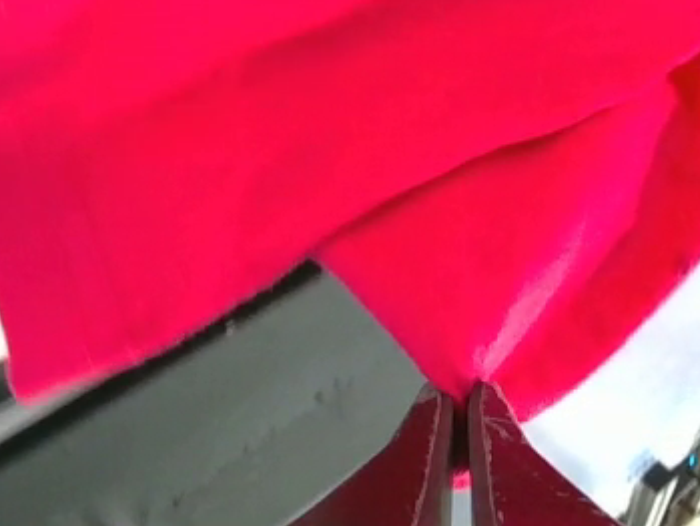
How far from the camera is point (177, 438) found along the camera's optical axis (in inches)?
11.17

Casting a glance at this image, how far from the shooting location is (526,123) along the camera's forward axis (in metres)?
0.173

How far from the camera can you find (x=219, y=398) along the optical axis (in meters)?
0.284

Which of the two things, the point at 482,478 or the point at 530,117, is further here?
the point at 530,117

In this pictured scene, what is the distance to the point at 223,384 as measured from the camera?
11.09 inches

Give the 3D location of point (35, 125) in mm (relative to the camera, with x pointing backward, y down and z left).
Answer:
(-186, -30, 69)

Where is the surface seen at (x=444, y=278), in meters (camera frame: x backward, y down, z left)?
(-0.159, 0.004, -0.019)

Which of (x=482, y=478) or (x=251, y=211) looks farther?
(x=251, y=211)

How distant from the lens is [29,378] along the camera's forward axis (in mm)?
211

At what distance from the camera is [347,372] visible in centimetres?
31.9

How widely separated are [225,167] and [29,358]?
70 millimetres

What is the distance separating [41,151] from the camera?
188 millimetres

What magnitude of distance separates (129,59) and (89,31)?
0.010m

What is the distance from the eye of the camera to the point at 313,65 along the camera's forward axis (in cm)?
19.9

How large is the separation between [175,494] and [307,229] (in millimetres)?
160

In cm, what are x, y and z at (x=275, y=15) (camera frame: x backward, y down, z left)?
(-20.3, -6.1, 1.8)

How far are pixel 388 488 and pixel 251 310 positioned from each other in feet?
0.600

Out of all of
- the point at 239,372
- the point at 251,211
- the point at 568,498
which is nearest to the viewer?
the point at 568,498

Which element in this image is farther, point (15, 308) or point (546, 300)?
point (15, 308)

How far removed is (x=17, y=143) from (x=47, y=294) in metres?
0.037

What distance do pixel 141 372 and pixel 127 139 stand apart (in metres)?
0.089

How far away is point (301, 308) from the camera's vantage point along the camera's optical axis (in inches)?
11.11

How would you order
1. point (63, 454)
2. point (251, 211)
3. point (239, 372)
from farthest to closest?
point (239, 372) → point (63, 454) → point (251, 211)
